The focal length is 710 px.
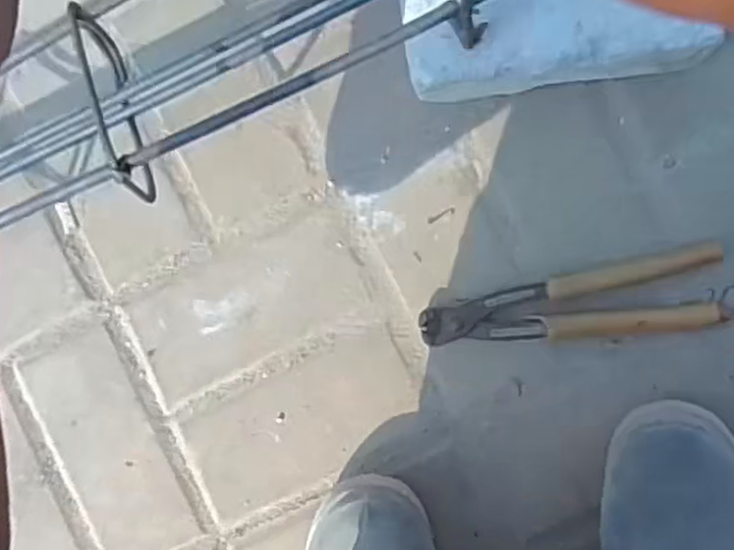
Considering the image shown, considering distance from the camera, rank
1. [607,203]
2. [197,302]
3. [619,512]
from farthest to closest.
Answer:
[197,302] → [607,203] → [619,512]

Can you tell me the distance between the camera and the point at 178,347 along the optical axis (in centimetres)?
58.4

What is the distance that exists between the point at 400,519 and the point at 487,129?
294mm

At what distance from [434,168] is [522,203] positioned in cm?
7.2

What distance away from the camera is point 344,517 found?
0.511 m

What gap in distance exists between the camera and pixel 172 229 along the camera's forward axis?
584 millimetres

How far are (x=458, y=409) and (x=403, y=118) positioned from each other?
22.8 cm

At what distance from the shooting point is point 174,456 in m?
0.590

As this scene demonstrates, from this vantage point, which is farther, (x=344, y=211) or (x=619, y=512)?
(x=344, y=211)

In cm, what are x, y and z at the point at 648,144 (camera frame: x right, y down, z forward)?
(20.7, -9.6, 51.5)

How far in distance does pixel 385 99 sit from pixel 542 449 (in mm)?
293

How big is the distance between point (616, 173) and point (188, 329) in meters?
0.358

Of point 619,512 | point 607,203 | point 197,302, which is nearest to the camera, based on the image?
point 619,512

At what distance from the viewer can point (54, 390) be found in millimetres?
605

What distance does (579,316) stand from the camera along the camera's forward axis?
0.514 metres

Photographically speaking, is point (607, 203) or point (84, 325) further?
point (84, 325)

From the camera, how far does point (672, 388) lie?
51.2 cm

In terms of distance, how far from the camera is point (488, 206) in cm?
53.5

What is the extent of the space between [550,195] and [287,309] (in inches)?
8.79

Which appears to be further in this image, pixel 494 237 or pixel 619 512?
pixel 494 237

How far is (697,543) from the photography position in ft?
1.500

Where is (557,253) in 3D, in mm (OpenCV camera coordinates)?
(144, -16, 531)

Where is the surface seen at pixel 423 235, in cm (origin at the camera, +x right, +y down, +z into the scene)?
(4.3, -3.1, 54.4)
